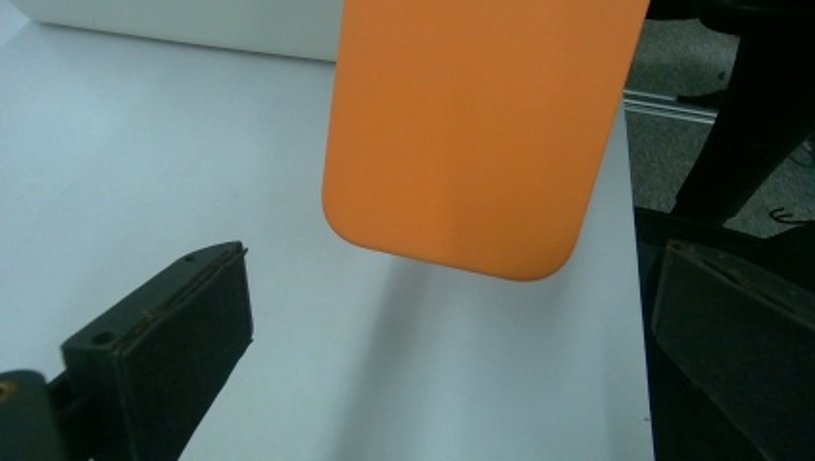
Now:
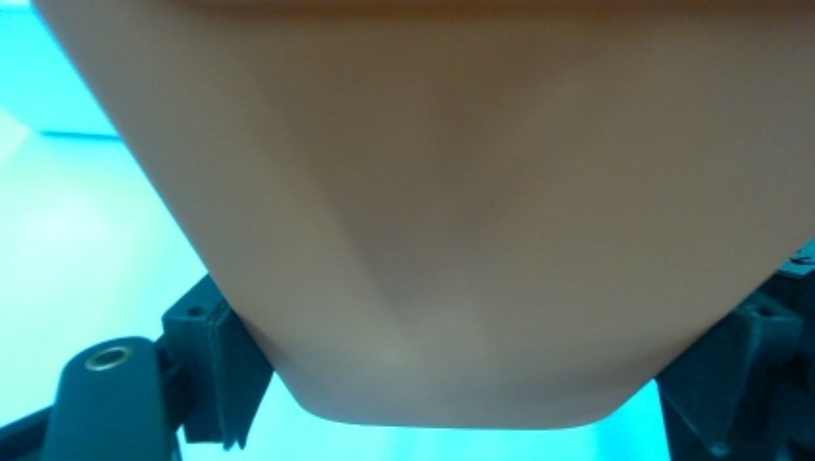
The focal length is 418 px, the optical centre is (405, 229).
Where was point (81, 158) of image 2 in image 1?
[82, 51]
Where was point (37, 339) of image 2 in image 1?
[38, 212]
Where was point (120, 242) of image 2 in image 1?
[122, 132]
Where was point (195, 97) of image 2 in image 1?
out of view
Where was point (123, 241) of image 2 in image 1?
[126, 131]
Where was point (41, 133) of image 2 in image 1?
[40, 24]
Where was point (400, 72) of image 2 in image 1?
out of view
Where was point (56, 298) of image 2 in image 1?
[57, 178]
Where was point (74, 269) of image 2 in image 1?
[74, 153]
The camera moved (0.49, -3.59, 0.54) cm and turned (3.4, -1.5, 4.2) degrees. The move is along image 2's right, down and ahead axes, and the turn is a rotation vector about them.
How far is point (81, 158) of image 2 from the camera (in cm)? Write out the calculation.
Match in image 1: (82, 51)
Lens distortion: small
Without the rotation = (82, 51) rotated by (-3.4, 1.5, -4.2) degrees = (95, 105)
Shift in y = 105 - 158 = -53 px
Pixels from centre = 105 - 229 = -124 px
Depth = (focal length × move down - pixels from centre × move ahead) / shift = (418 × (-3.59) - (-124) × 0.54) / (-53) = (-1500.62 - (-66.96)) / (-53) = -1433.66 / (-53) = 27.1 cm
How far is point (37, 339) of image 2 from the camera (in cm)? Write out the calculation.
Match in image 1: (38, 212)
Lens distortion: small
Without the rotation = (38, 212) rotated by (-3.4, 1.5, -4.2) degrees = (57, 263)
Shift in y = 263 - 339 = -76 px
Pixels from centre = 263 - 229 = 34 px
Depth = (focal length × move down - pixels from centre × move ahead) / shift = (418 × (-3.59) - 34 × 0.54) / (-76) = (-1500.62 - 18.36) / (-76) = -1518.98 / (-76) = 20.0 cm
